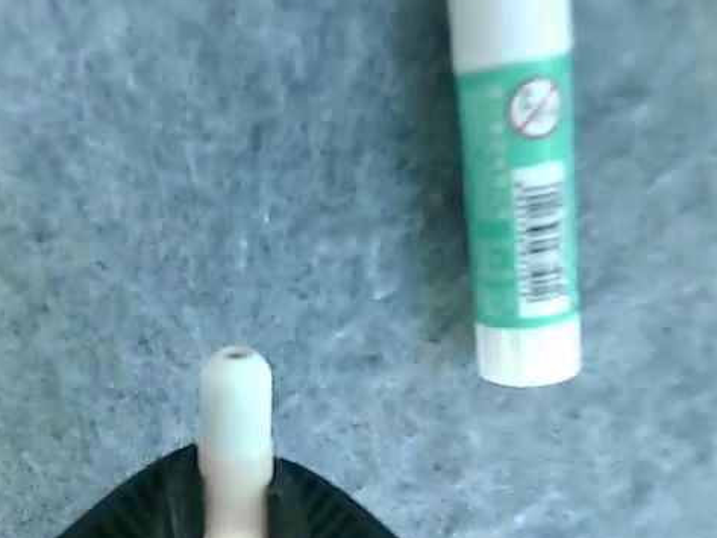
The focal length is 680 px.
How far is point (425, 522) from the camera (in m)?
0.16
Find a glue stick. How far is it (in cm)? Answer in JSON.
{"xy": [514, 173], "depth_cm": 12.1}
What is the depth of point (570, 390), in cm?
15.1
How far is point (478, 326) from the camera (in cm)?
13.6
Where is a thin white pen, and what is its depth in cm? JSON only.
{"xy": [234, 416], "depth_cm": 10.8}
